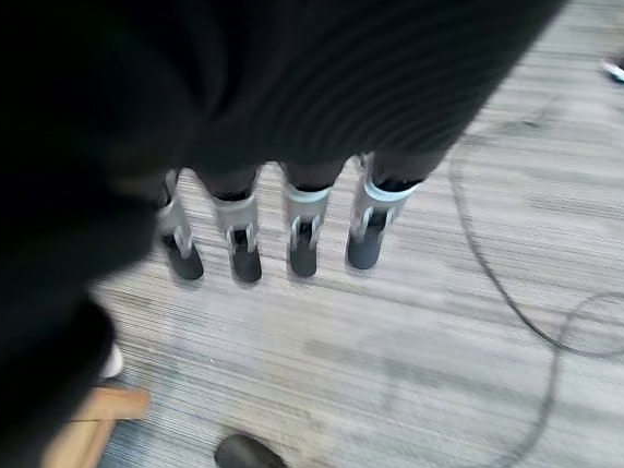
Input: how far away is pixel (367, 62) from the camera in this shot
Output: 6.0 cm.
Input: what is distance of pixel (249, 381) to the camera
Output: 55.9 cm.
Input: Camera distance of pixel (272, 274)?
Output: 61.1 cm.
